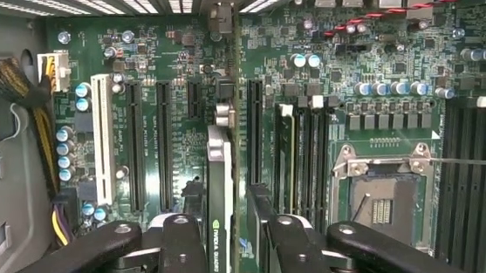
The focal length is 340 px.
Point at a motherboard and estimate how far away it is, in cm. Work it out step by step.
Location: (333, 119)
Edges: (58, 162), (444, 119)
Apparent size = √((444 − 58)² + (162 − 119)²) = 388 px
Real size ≈ 27.5 cm
Distance = focal length × real size / apparent size = 340 × 27.5 / 388 = 24.1 cm
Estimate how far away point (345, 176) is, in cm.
24.7
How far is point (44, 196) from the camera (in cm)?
23.0
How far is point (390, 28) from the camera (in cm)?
23.8
